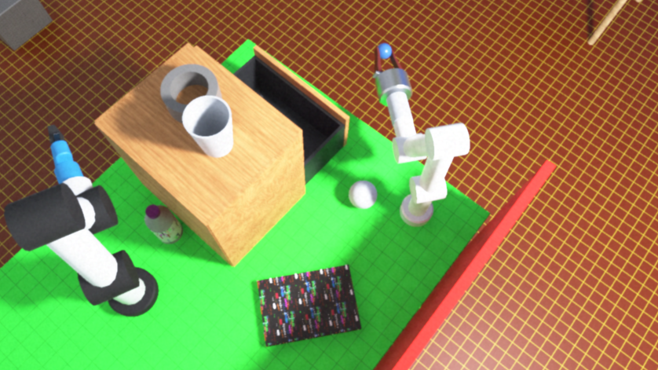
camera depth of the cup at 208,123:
3.4 ft
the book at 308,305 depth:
4.1 ft
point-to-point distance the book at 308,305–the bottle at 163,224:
1.2 ft
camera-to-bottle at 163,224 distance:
4.0 ft
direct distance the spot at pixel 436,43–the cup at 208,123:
5.7 ft
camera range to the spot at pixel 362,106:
7.8 ft
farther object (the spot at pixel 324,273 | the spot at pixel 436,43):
The spot at pixel 436,43
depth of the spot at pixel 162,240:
4.3 ft
